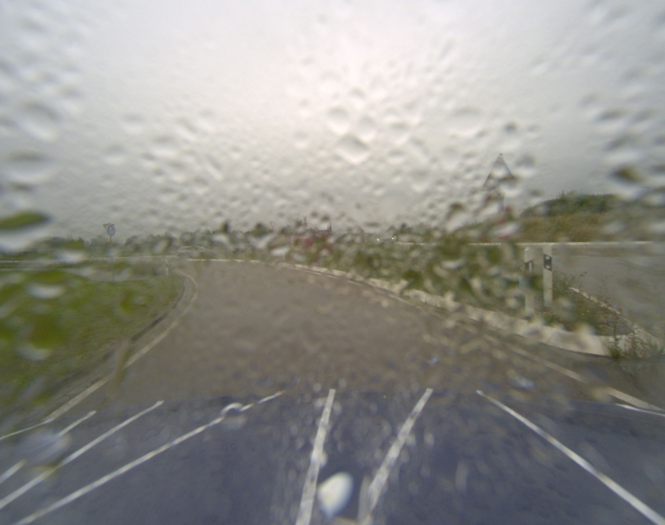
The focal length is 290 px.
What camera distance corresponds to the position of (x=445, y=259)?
446 inches

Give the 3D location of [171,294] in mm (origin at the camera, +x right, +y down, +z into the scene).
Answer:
(-6162, 1192, 11110)

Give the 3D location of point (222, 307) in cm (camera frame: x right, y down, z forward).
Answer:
(-315, 127, 836)

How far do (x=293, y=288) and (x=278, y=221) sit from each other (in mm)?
14497

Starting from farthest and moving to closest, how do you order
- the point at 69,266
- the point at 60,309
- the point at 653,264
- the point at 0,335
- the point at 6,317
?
1. the point at 69,266
2. the point at 653,264
3. the point at 60,309
4. the point at 6,317
5. the point at 0,335

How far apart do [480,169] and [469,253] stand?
564 cm

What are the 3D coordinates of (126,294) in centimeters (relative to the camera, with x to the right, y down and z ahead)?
(-816, 126, 1154)

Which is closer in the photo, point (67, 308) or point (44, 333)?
point (44, 333)

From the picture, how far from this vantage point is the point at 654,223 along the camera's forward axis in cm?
1876

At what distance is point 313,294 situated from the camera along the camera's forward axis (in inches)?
359

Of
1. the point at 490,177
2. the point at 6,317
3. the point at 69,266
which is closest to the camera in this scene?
the point at 490,177

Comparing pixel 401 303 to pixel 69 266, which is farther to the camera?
pixel 69 266

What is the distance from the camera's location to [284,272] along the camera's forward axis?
15.8 meters

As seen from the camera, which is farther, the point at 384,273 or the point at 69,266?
the point at 69,266

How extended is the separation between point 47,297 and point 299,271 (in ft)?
33.2

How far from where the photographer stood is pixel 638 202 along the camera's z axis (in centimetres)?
2926

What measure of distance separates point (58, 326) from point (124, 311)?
5.68 ft

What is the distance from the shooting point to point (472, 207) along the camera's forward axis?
6.05 meters

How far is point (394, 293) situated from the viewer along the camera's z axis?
804 cm

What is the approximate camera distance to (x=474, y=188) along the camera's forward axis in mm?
5959

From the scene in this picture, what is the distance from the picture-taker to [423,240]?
3097 centimetres

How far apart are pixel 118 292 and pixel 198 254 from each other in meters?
20.3

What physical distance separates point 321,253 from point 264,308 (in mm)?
14763
